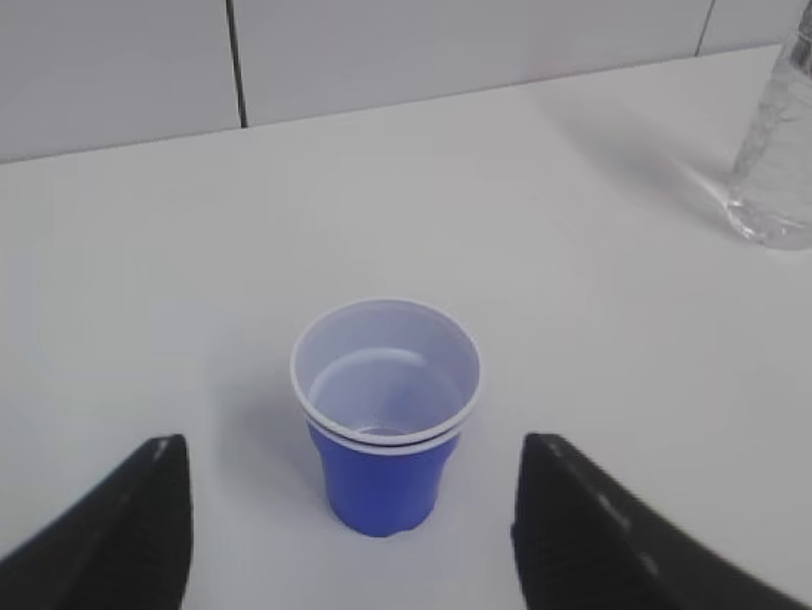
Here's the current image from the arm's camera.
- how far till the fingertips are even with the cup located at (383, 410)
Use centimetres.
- 16.6 centimetres
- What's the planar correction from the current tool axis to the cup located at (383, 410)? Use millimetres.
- Right: 15 millimetres, then down: 82 millimetres
